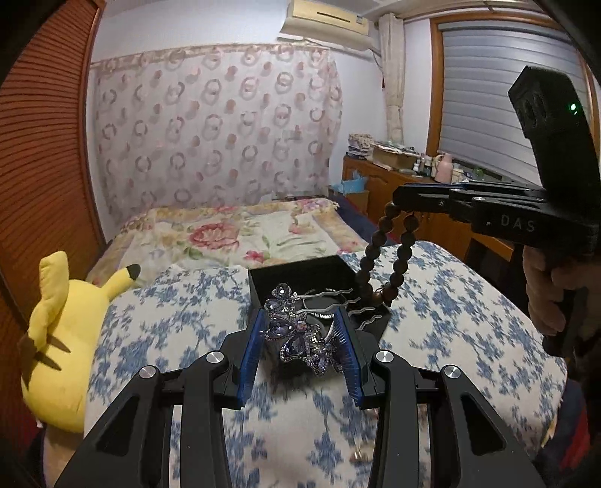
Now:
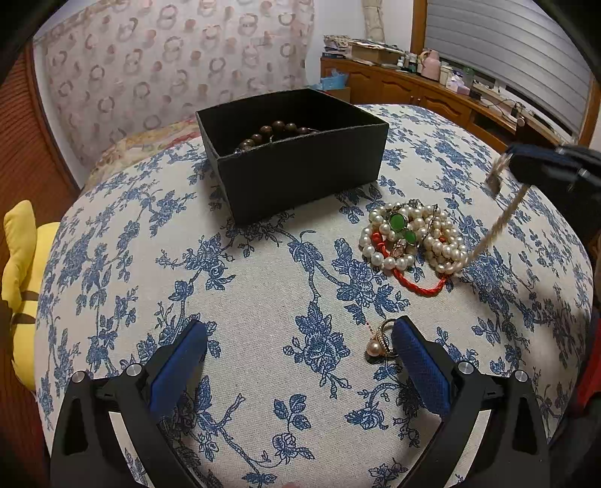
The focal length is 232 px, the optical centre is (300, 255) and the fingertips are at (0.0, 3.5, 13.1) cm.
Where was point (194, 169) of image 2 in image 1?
[241, 313]
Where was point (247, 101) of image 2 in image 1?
[290, 266]
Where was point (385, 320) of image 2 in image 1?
[366, 445]
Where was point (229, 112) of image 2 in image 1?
[275, 273]
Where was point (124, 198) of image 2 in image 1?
[179, 319]
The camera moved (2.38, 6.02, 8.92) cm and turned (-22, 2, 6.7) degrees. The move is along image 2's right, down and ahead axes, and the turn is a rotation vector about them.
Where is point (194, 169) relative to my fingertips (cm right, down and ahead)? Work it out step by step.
Same point in image 1: (241, 313)
Lens distortion: too large to triangulate
Estimated depth ≈ 21.1 cm
Right of the camera ≈ -11.0 cm
Down from the camera ≈ -9.0 cm
Offset = (right, down, depth) - fingertips = (-11.0, -9.0, 21.1) - (0.0, 3.5, 13.1) = (-11.0, -12.5, 8.0) cm
If I closed now, would that point be between the fingertips? no
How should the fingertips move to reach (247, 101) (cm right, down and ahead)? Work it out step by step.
Same point in image 1: (290, 266)
Lens distortion: too large to triangulate
Estimated depth ≈ 19.2 cm
Right of the camera ≈ -5.3 cm
Down from the camera ≈ -15.6 cm
Offset = (right, down, depth) - fingertips = (-5.3, -15.6, 19.2) - (0.0, 3.5, 13.1) = (-5.3, -19.1, 6.1) cm
If I closed now, would that point be between the fingertips? no
